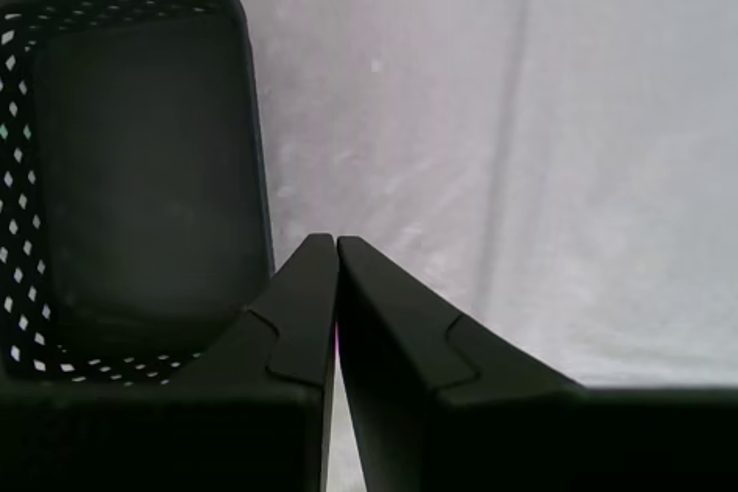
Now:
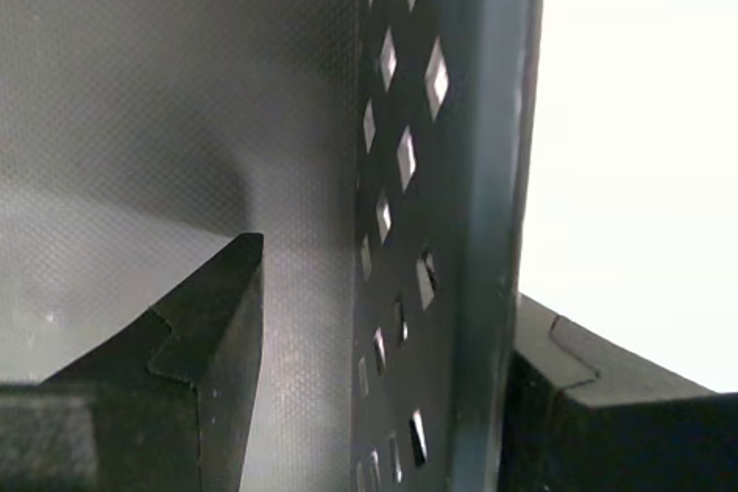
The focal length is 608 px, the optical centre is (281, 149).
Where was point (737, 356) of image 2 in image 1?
[429, 190]
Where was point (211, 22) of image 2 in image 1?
[208, 81]
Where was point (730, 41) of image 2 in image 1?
[389, 66]
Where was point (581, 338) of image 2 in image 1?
on the gripper
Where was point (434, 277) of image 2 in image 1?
on the gripper
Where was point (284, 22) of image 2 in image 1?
[231, 78]
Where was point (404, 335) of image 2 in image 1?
on the gripper
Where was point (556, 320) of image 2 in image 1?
on the gripper
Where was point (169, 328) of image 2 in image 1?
on the gripper
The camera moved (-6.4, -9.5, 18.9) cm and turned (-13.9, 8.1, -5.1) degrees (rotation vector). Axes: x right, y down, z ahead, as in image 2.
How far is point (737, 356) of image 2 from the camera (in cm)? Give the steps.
In image 1: (429, 190)
Lens distortion: small
With the camera's turn undone = (429, 190) rotated by (13.9, -8.1, 5.1) degrees = (344, 51)
Parallax in x = 344 - 737 = -393 px
Pixels from centre = 344 - 281 = 63 px
Depth = (focal length * move right - pixels from centre * move ahead) / parallax = (608 * (-6.4) - 63 * 18.9) / (-393) = (-3891.2 - 1190.7) / (-393) = -5081.9 / (-393) = 12.9 cm
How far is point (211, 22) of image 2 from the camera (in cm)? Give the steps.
In image 1: (208, 81)
Lens distortion: small
With the camera's turn undone = (208, 81) rotated by (13.9, -8.1, 5.1) degrees = (125, -91)
Parallax in y = -91 - 22 = -113 px
Pixels from centre = -91 - 149 = -240 px
Depth = (focal length * move down - pixels from centre * move ahead) / parallax = (608 * (-9.5) - (-240) * 18.9) / (-113) = (-5776 - (-4536)) / (-113) = -1240 / (-113) = 11.0 cm
